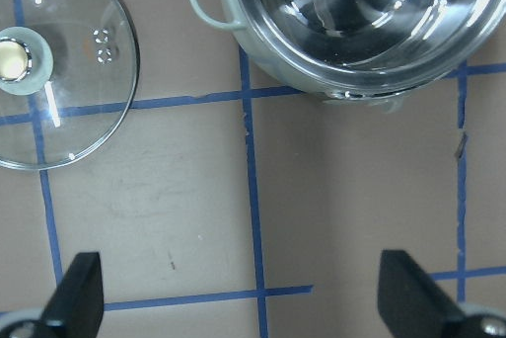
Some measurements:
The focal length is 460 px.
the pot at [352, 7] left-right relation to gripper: right
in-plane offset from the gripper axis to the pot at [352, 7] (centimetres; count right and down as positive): (12.5, -11.6)
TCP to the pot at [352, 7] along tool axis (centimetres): 33.0
